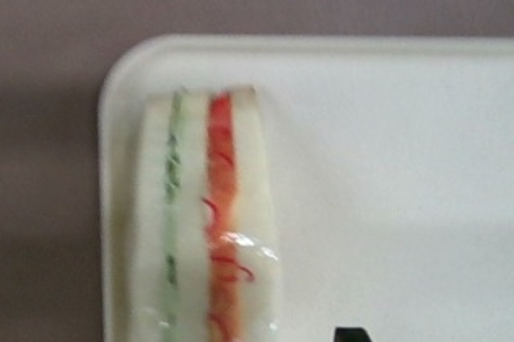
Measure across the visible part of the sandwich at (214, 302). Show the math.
Actual span ≈ 5.1 cm
Endpoints: (130, 302), (277, 302)
Span in the image = 277 − 130 = 147 px
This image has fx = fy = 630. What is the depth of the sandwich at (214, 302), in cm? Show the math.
Distance = focal length × actual span ÷ span in the image = 630 × 5.1 ÷ 147 = 21.9 cm
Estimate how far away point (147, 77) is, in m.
0.278
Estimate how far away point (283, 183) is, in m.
0.285
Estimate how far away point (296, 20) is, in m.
0.275
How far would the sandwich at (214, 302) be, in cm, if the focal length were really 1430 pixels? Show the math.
Distance = focal length × actual span ÷ span in the image = 1430 × 5.1 ÷ 147 = 49.6 cm
